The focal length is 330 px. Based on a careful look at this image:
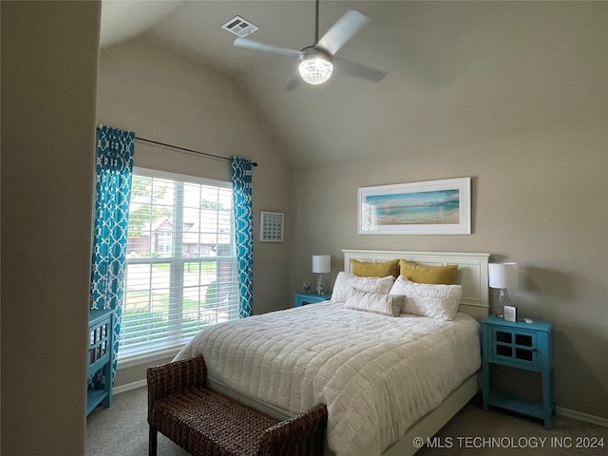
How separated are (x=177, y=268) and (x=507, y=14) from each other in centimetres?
386

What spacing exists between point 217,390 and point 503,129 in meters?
3.50

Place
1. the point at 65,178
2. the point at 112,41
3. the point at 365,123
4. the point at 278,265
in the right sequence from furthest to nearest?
the point at 278,265
the point at 365,123
the point at 112,41
the point at 65,178

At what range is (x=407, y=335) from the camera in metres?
2.42

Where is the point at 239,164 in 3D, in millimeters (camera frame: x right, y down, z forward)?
(-846, -833, 4316)

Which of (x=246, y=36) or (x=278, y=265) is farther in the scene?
(x=278, y=265)

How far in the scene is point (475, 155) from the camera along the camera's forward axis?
346 centimetres

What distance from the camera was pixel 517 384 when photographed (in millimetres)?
3117

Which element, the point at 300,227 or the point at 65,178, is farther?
the point at 300,227

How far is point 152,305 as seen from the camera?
3.51m

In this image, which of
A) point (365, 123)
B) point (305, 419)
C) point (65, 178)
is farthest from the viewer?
point (365, 123)

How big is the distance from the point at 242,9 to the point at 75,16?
281cm

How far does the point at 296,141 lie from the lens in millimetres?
4664

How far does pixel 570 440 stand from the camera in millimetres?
2502

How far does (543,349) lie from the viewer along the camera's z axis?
2678 millimetres

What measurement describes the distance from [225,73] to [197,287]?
2659 mm

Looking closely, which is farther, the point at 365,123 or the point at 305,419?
the point at 365,123

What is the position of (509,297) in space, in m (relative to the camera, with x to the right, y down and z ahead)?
(2.01, 0.68, 3.20)

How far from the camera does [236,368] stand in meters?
2.23

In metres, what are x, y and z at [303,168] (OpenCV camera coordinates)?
(-0.01, -0.91, 5.04)

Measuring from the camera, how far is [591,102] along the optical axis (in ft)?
9.16

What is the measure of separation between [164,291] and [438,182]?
10.8 feet

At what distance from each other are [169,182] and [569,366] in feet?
14.1
